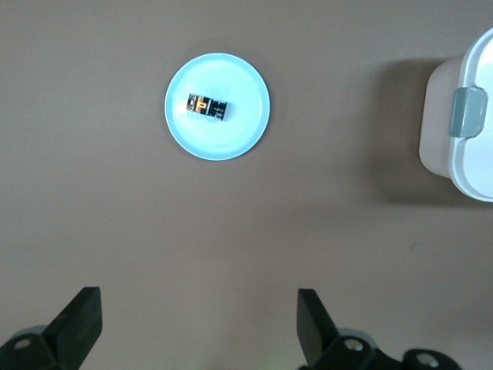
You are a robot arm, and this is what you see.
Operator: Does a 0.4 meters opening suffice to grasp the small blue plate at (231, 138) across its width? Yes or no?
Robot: yes
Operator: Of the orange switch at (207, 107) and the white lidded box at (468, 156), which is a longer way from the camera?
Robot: the orange switch
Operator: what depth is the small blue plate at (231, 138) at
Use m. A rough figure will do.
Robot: ~0.60 meters
